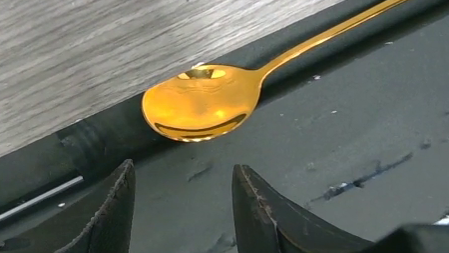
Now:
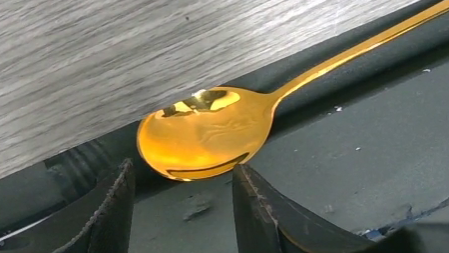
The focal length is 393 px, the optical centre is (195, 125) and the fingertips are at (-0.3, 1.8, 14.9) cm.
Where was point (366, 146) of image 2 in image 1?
[341, 109]
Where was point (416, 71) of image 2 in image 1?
[380, 43]
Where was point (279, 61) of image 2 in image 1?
[266, 37]
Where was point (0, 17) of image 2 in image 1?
[21, 1]
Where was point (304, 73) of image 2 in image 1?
[286, 51]
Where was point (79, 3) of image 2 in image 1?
out of view
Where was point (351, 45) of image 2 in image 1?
[328, 26]
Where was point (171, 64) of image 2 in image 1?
[174, 40]
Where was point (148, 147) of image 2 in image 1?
[154, 113]
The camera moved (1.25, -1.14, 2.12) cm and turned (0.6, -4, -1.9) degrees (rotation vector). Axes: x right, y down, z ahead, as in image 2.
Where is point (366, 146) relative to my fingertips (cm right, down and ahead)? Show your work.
Same point in image 1: (341, 109)
Lens distortion: small
With the camera's turn undone = (341, 109) rotated by (-0.6, 4, 1.9) degrees = (373, 118)
Shift in y = 118 - 146 = -28 px
Pixels from centre = 118 - 125 = -7 px
Depth = (focal length * move down - pixels from centre * move ahead) / shift = (393 * (-1.14) - (-7) * 2.12) / (-28) = (-448.02 - (-14.84)) / (-28) = -433.18 / (-28) = 15.5 cm
Right of the camera = (x - centre x) * depth / focal length = (366 - 195) * 15.5 / 393 = 6.7 cm
Down from the camera = (y - centre y) * depth / focal length = (146 - 125) * 15.5 / 393 = 0.8 cm
Offset = (right, down, depth) - fingertips = (6.7, 0.8, 15.5) - (-0.3, 1.8, 14.9) = (7.0, -1.0, 0.6) cm
Between the fingers? no
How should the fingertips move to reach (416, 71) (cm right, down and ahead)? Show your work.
Same point in image 1: (380, 43)
Lens distortion: small
With the camera's turn undone = (380, 43) rotated by (-0.6, 4, 1.9) degrees = (417, 51)
Shift in y = 51 - 71 = -20 px
Pixels from centre = 51 - 125 = -74 px
Depth = (focal length * move down - pixels from centre * move ahead) / shift = (393 * (-1.14) - (-74) * 2.12) / (-20) = (-448.02 - (-156.88)) / (-20) = -291.14 / (-20) = 14.6 cm
Right of the camera = (x - centre x) * depth / focal length = (416 - 195) * 14.6 / 393 = 8.2 cm
Down from the camera = (y - centre y) * depth / focal length = (71 - 125) * 14.6 / 393 = -2.0 cm
Offset = (right, down, depth) - fingertips = (8.2, -2.0, 14.6) - (-0.3, 1.8, 14.9) = (8.5, -3.8, -0.3) cm
Between the fingers? no
